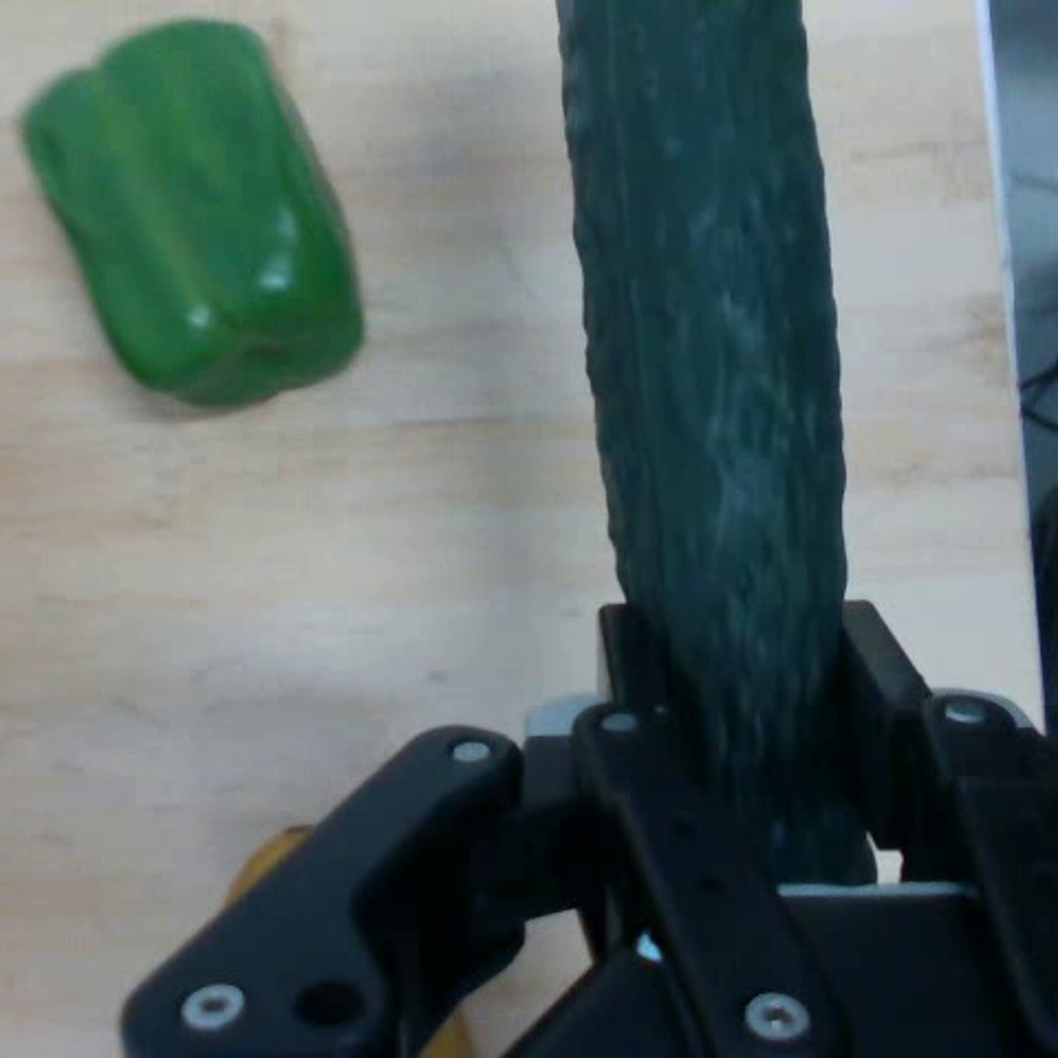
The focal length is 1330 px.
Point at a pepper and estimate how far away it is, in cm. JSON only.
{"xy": [201, 214], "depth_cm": 29.4}
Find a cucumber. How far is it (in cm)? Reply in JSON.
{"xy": [715, 375], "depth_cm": 17.2}
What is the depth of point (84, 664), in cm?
32.7
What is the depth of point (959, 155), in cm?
32.9
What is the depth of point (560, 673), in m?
0.314
